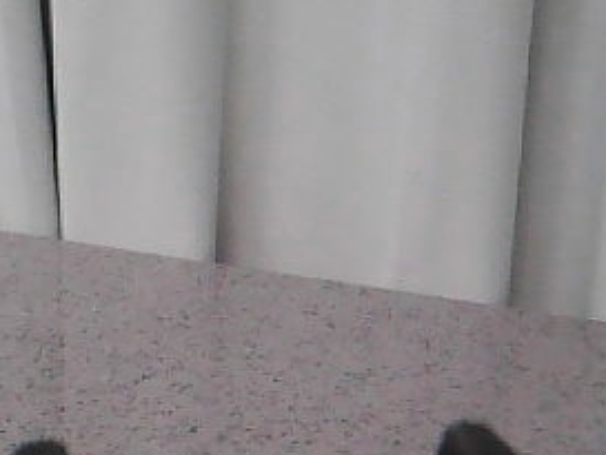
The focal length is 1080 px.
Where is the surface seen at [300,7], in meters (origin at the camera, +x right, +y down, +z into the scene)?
(-0.001, -0.120, 0.591)

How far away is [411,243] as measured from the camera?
60.5cm

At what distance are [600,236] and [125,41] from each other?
27.7 centimetres

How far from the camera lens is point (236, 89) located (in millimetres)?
618

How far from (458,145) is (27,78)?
9.66 inches

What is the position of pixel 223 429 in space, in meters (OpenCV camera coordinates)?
(-0.035, 0.089, 0.481)

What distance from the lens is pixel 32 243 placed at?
2.093 ft

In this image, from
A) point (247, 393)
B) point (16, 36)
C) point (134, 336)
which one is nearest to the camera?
point (247, 393)

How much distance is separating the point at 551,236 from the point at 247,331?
17.6cm

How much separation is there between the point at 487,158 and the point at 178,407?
0.21 metres

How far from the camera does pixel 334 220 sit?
2.046 feet

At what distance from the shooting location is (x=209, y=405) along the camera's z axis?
0.50 m

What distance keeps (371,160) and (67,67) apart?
17.8 cm

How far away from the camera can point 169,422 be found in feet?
1.58

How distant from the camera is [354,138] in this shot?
60.3 centimetres

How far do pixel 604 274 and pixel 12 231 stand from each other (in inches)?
13.56

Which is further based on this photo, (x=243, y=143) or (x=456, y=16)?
(x=243, y=143)

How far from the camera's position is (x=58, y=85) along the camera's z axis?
0.61 meters

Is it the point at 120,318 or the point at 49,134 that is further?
the point at 49,134

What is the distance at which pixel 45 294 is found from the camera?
1.911 feet

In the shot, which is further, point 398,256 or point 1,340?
point 398,256

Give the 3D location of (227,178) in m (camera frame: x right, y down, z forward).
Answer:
(-0.045, -0.029, 0.637)

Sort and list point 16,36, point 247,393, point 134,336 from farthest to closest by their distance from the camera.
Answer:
point 16,36 > point 134,336 > point 247,393
